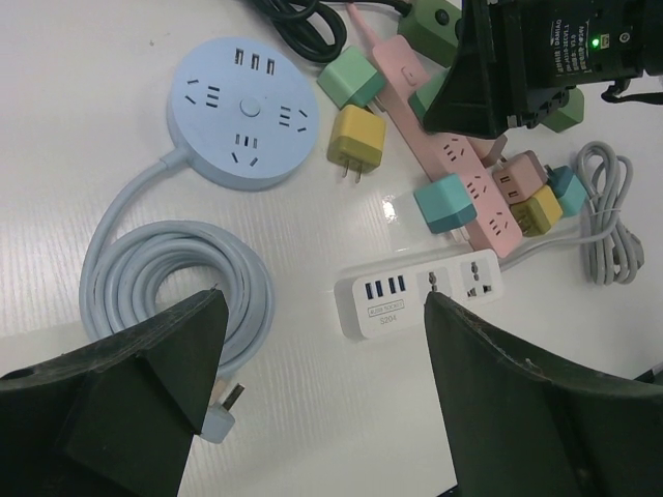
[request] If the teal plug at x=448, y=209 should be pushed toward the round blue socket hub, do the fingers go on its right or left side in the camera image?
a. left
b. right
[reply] b
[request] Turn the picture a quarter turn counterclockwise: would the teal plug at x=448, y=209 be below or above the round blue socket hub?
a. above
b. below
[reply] a
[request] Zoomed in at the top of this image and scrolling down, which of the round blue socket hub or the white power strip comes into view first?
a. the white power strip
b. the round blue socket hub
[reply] b
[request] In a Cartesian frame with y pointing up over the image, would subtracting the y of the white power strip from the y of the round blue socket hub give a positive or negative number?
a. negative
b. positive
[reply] b
